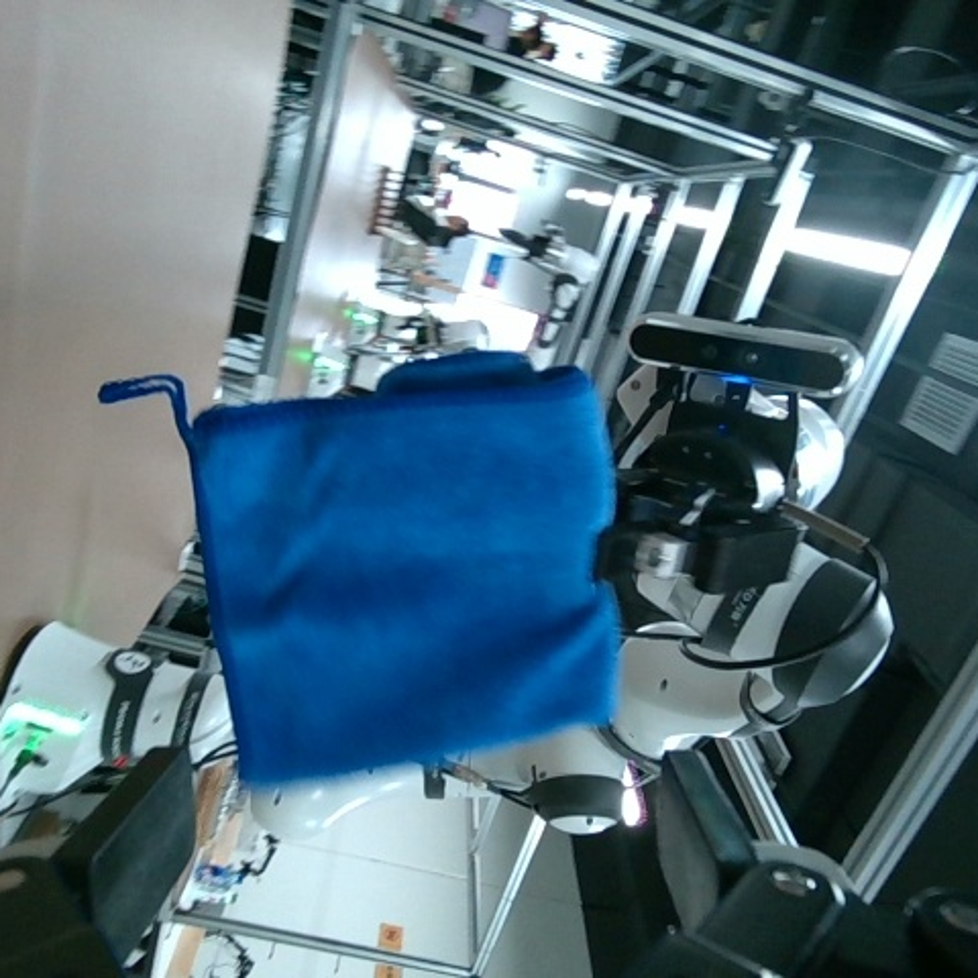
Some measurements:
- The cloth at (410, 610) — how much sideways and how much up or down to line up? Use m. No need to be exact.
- 0.01m to the left and 0.02m up.
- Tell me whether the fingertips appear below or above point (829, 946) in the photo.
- Above.
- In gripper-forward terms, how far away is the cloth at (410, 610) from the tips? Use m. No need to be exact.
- ~0.07m.
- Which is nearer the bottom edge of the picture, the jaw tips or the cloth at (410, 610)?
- The jaw tips.
